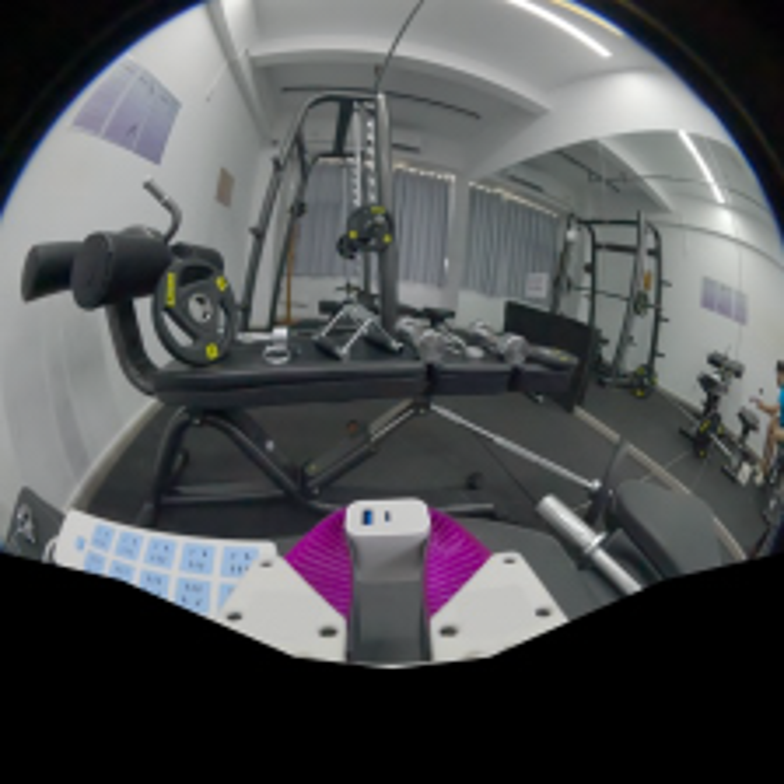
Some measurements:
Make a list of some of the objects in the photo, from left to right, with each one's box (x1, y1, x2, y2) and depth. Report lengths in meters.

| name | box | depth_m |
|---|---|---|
| black weight bench | [21, 231, 570, 528] | 0.601 |
| black weight plate | [150, 259, 238, 368] | 0.558 |
| gray curtain | [294, 164, 452, 287] | 3.907 |
| black weight plate | [336, 234, 357, 259] | 2.963 |
| black weight plate | [346, 206, 396, 252] | 1.715 |
| gray curtain | [462, 189, 560, 301] | 4.337 |
| chrome dumbbell | [469, 322, 528, 364] | 0.756 |
| silver metal handle | [536, 497, 640, 595] | 0.394 |
| black weight plate | [630, 364, 658, 399] | 2.732 |
| black weight plate | [634, 290, 651, 318] | 2.647 |

